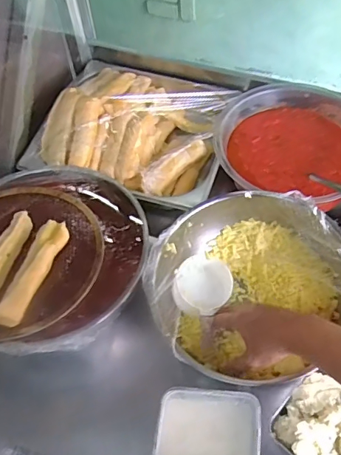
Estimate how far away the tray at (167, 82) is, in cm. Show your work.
Opposite edges: (44, 121), (219, 168)
Real size ≈ 36.0 cm
Apparent size = √((219 - 44)² + (168 - 121)²) = 181 px
Focal length ≈ 450 px
Depth = focal length × real size / apparent size = 450 × 36.0 / 181 = 89.5 cm
